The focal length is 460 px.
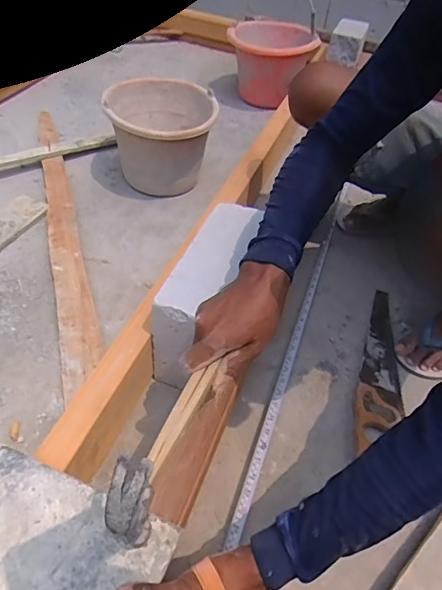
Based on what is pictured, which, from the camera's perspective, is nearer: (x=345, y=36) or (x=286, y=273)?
(x=286, y=273)

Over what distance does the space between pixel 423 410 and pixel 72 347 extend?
0.563 metres

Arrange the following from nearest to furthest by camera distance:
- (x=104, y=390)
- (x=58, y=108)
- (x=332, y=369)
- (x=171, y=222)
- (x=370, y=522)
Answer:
1. (x=370, y=522)
2. (x=104, y=390)
3. (x=332, y=369)
4. (x=171, y=222)
5. (x=58, y=108)

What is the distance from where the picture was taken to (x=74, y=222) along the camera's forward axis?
1.018 meters

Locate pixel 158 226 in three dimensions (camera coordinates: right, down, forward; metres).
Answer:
(-0.146, -0.160, 1.076)

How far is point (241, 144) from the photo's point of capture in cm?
138.0

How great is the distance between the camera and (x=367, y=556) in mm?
636

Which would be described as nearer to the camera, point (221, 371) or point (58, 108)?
point (221, 371)

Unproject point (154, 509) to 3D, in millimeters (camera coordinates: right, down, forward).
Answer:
(-75, 240, 515)

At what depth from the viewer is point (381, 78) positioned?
0.565 metres

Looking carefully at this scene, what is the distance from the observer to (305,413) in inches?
30.21

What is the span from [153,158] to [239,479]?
70.5 cm

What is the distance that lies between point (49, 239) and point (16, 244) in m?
0.079

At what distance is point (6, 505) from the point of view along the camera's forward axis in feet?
1.633

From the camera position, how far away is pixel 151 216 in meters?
1.088

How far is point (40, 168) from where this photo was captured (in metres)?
1.177

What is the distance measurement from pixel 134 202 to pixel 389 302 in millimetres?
628

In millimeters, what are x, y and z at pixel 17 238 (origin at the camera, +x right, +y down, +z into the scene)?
(-444, -124, 1000)

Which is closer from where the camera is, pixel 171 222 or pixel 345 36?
pixel 171 222

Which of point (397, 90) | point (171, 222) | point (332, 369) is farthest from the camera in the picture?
point (171, 222)

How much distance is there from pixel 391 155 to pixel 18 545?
2.769 feet

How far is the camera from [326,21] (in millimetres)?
2038

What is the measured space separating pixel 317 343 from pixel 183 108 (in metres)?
0.726
